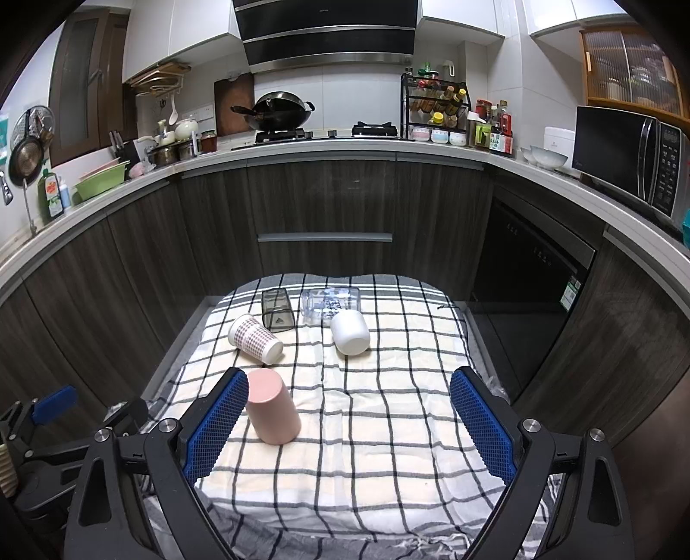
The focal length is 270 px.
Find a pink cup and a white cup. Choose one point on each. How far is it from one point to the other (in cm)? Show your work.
Pink cup: pixel (271, 411), depth: about 30.1 cm
White cup: pixel (348, 325), depth: about 47.5 cm
Gap across the image: about 13.2 cm
Depth gap = 47.5 - 30.1 = 17.4 cm
Straight-line distance = sqrt(gap across the image^2 + depth gap^2) = sqrt(13.2^2 + 17.4^2) = 21.8 cm
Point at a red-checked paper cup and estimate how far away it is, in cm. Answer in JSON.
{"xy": [248, 333], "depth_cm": 45.6}
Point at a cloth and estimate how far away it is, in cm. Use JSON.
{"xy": [382, 465], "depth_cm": 31.3}
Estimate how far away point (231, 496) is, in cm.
26.0
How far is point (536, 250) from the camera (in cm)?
63.6
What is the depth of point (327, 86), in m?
1.153
